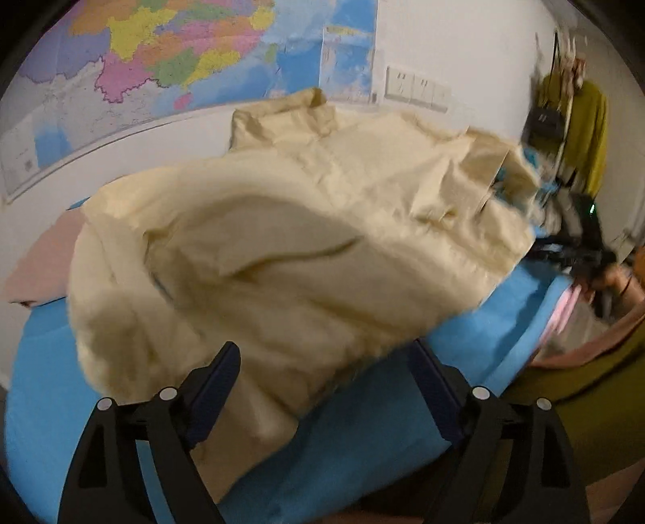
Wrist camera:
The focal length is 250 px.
**How far off is point x=298, y=152 from whoever took this picture (millimetres)? Roughly is fine.**
About 411 mm.

**How far does the camera sit from point x=472, y=102 (millimetres)? Roughly is fine.**
About 557 mm.

**From point x=255, y=103, how far is point x=316, y=161 (millimetres)? Roughly is fine.**
About 186 mm.

**I need the actual distance from point x=164, y=95 to point x=472, y=102, not the on-screen one. Report lengths in millimetres. Roughly is fine.**
About 863 mm.

**nearer the camera? point x=361, y=105 or point x=164, y=95**
Point x=164, y=95.

**How far does the camera sit from point x=255, y=103 (millimetres)? Roughly is fine.**
About 394 mm.

**Where along the depth axis is point x=358, y=95, counting from the camera (millimetres)? Roughly is fine.**
About 459 mm.

**What is the distance between the camera and point x=316, y=161 (millimetres)? Roughly is fine.**
About 404 mm.

